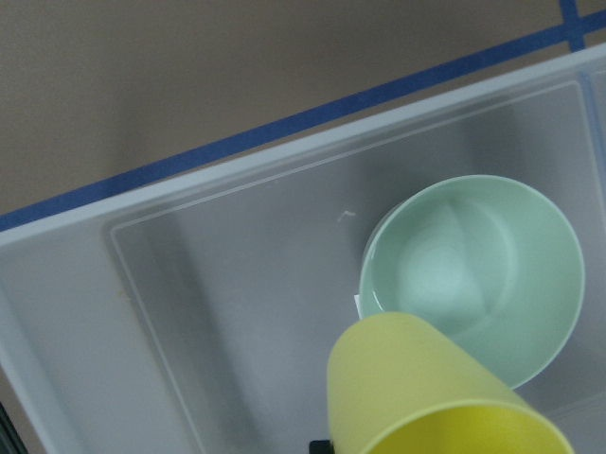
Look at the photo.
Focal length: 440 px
> Where in the image can you see a pale green bowl?
column 483, row 254
> Locate the yellow cup with one point.
column 427, row 388
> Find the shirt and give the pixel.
No shirt in view, so I can't say.
> If I'm looking through this camera, how far away is the frosted-white box seen at column 188, row 311? Tell me briefly.
Its depth is about 26.5 cm.
